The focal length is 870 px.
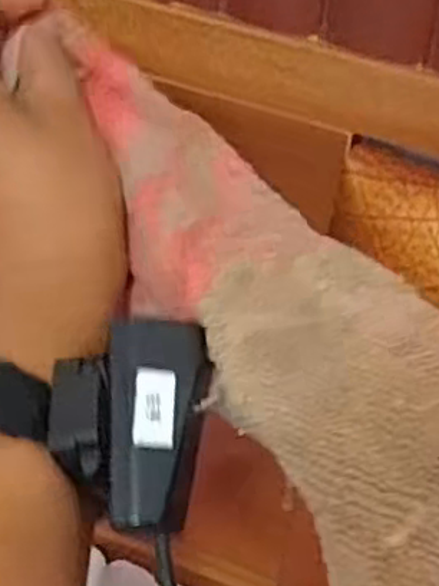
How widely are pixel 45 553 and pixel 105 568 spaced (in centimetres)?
29.1

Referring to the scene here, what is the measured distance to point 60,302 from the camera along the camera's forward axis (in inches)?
12.86

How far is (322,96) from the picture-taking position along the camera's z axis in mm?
347

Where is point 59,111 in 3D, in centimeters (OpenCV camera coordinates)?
(-5.8, -6.5, 35.0)

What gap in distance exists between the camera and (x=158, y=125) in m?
0.367

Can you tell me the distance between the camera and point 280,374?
0.778 ft

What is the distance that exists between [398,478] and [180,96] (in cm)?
21.7

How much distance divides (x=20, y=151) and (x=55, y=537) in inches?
5.59

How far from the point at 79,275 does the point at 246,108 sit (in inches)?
3.67

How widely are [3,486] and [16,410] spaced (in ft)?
0.089

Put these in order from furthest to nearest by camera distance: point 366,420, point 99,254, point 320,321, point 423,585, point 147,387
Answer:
point 99,254 > point 147,387 > point 320,321 > point 366,420 > point 423,585

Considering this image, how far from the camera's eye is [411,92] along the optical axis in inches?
13.16

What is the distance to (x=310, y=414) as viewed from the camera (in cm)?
21.9

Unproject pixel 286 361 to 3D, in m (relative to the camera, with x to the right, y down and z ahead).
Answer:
(0.018, 0.019, 0.241)

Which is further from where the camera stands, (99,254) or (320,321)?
(99,254)

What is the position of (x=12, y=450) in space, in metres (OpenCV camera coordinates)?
(-0.063, 0.049, 0.273)

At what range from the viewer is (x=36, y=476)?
0.271m

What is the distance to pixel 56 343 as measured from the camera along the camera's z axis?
323 mm

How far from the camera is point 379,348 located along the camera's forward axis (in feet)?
0.747

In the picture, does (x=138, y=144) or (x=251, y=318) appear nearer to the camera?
(x=251, y=318)

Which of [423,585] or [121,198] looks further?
[121,198]

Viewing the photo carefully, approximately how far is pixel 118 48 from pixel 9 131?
66 millimetres

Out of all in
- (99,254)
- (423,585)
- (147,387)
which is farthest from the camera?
(99,254)
